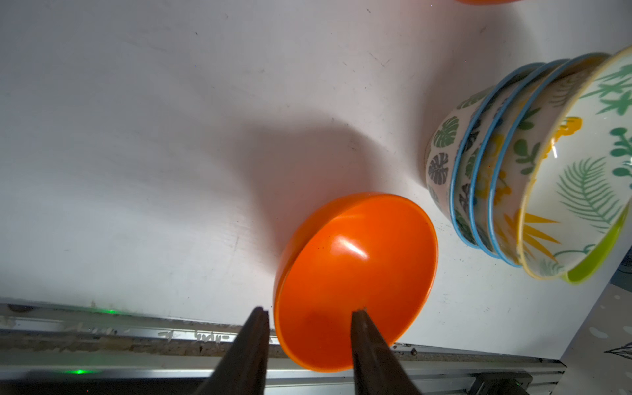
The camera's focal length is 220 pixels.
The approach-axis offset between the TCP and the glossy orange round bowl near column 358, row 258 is 3 in.
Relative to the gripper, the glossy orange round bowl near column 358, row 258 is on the right.
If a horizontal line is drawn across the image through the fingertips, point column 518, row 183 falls above it.
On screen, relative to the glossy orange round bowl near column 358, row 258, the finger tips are lower.
